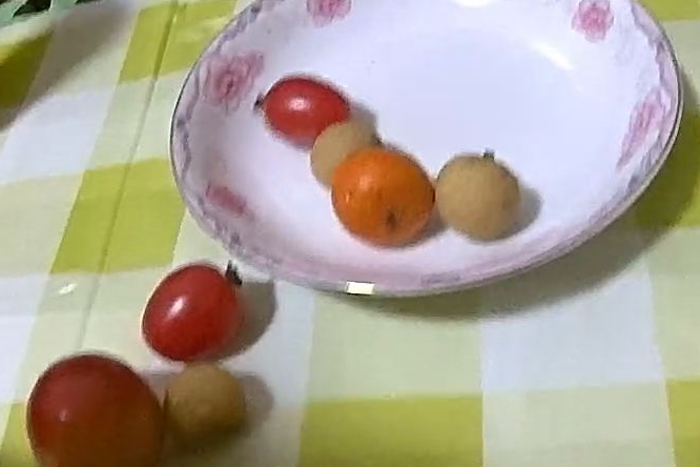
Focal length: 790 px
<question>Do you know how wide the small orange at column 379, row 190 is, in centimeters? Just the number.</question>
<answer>3.3</answer>
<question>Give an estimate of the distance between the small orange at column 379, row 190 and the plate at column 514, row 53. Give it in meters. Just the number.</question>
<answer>0.106</answer>
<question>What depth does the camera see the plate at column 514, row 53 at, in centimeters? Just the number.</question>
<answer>29.4</answer>
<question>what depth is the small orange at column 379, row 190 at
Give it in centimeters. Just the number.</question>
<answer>23.9</answer>
